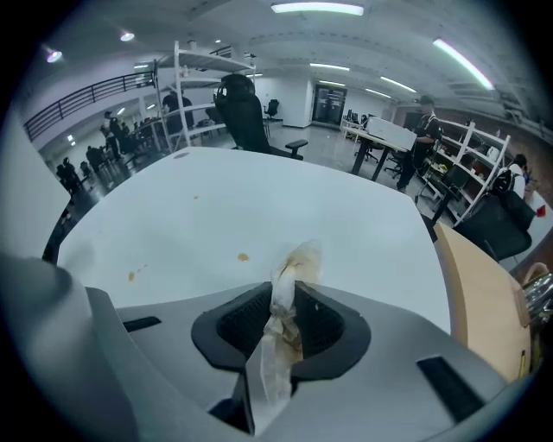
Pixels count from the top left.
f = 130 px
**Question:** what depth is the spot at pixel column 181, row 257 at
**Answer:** 12.6 centimetres

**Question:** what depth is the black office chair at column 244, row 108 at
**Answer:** 60.5 centimetres

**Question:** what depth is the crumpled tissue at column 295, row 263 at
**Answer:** 11.5 centimetres

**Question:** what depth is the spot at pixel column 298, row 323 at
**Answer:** 9.5 centimetres

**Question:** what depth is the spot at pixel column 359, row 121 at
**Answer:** 407.8 centimetres

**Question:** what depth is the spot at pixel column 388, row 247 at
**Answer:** 15.1 centimetres

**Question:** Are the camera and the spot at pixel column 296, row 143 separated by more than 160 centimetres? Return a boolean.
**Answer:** false

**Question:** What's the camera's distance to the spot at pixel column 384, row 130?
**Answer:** 123.5 centimetres

